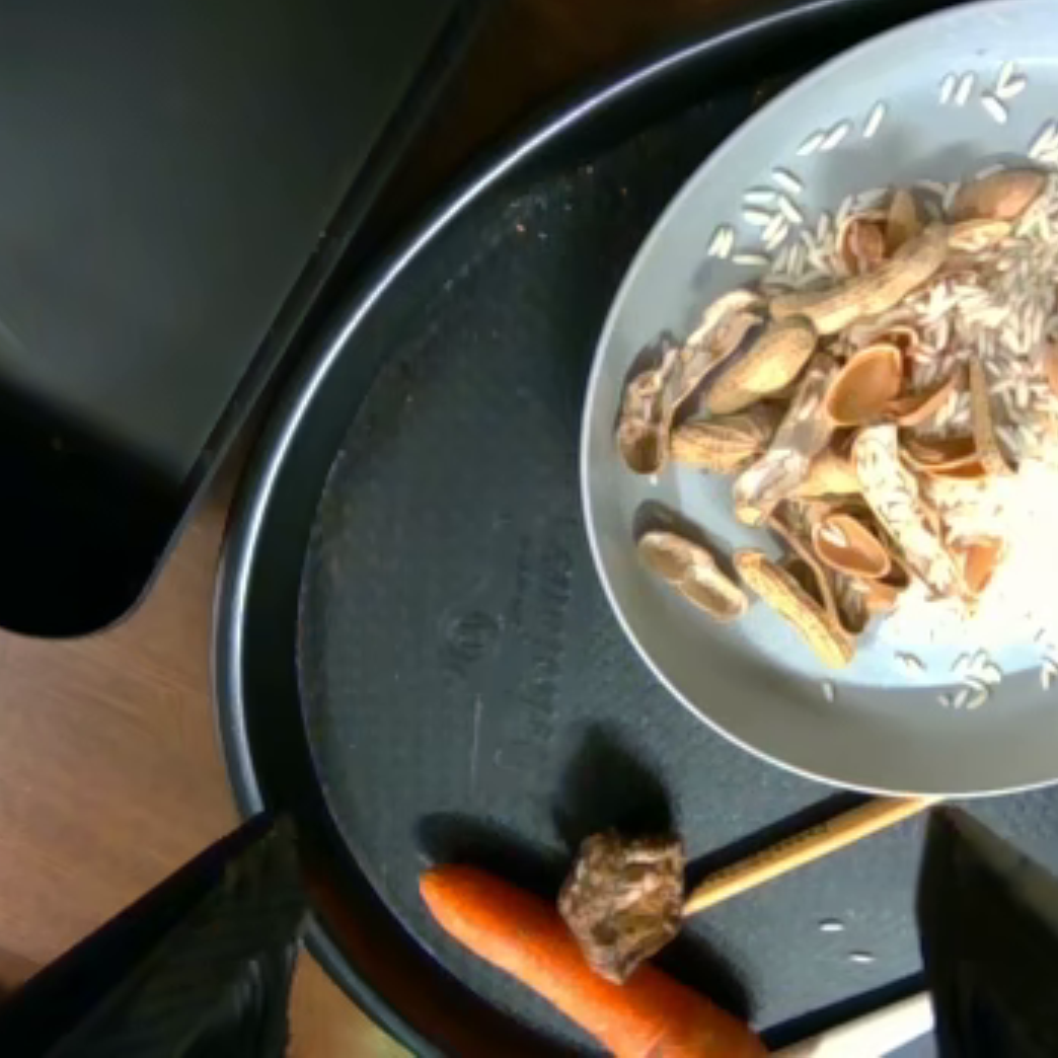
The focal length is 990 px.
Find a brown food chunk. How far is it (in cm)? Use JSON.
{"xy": [621, 898], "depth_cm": 27.1}
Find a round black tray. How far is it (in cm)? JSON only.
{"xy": [296, 573], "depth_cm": 24.6}
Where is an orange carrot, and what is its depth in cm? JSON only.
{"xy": [539, 943], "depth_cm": 27.7}
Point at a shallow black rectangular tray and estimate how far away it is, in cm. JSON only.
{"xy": [7, 238], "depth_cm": 21.6}
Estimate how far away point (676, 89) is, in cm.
19.7
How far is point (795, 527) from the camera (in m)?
0.231
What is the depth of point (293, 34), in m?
0.200
